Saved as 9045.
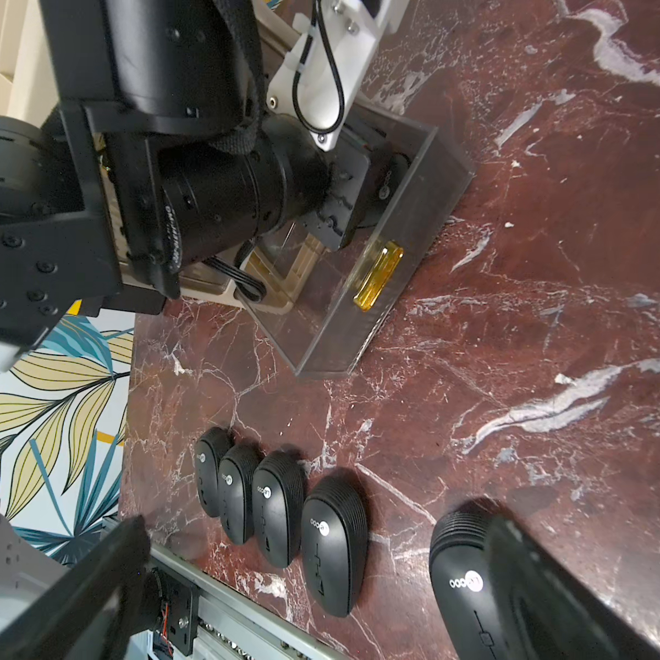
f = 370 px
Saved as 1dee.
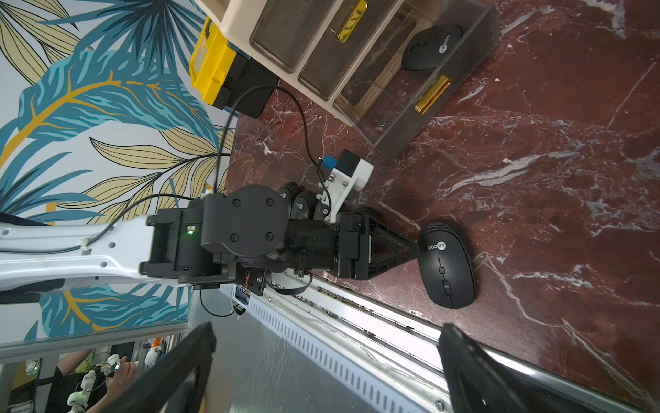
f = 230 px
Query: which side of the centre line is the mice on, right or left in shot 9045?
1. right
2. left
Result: 2.
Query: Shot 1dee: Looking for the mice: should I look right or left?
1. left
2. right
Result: 2.
